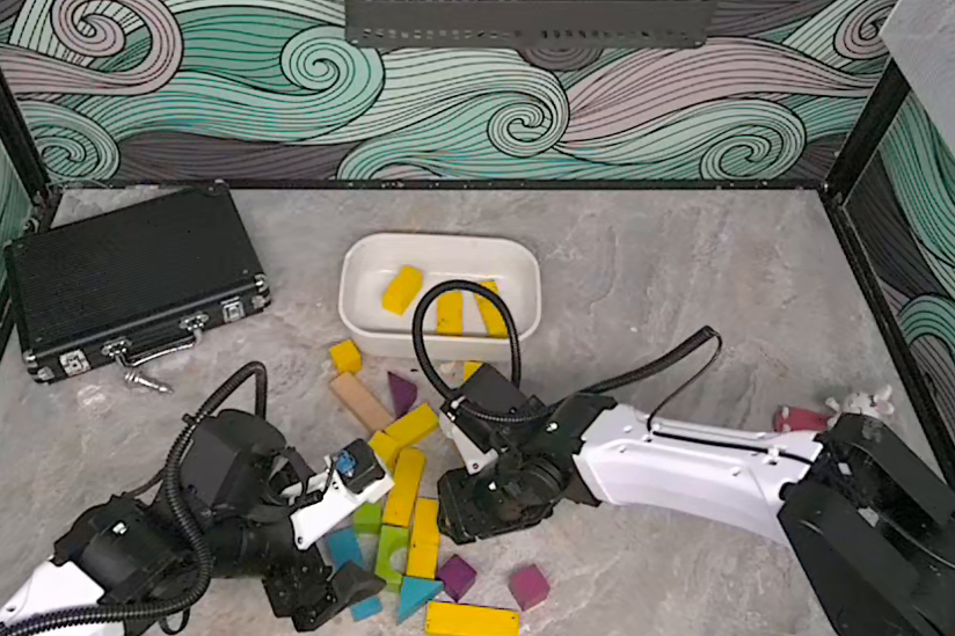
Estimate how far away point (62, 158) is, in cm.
124.8
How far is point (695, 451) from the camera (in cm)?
56.5
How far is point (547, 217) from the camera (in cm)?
120.4
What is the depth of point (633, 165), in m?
1.26
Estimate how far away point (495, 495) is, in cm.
77.0
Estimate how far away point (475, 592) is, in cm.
86.6
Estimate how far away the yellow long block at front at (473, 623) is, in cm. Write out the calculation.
Edge pixels: (425, 619), (521, 627)
True size ≈ 9.5 cm
Size in the image = √((521 - 425)² + (627 - 619)²) = 96 px
Focal length ≈ 840 px
Distance = focal length · true size / size in the image = 840 · 9.5 / 96 = 83.1 cm
